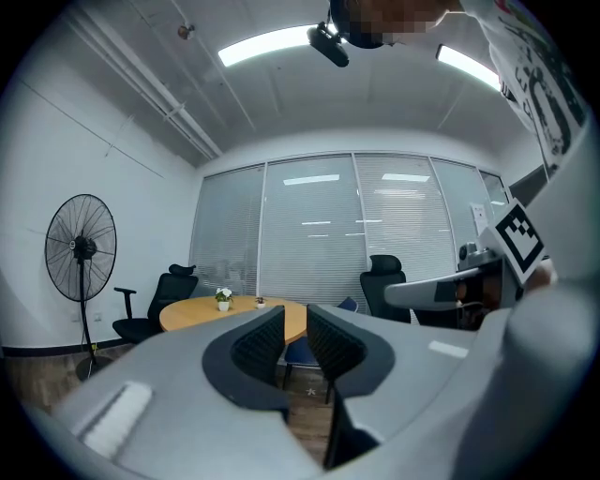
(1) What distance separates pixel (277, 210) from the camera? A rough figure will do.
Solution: 5 feet
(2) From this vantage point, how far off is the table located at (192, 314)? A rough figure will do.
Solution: 2 feet
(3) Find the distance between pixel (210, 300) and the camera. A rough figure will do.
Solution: 3 feet
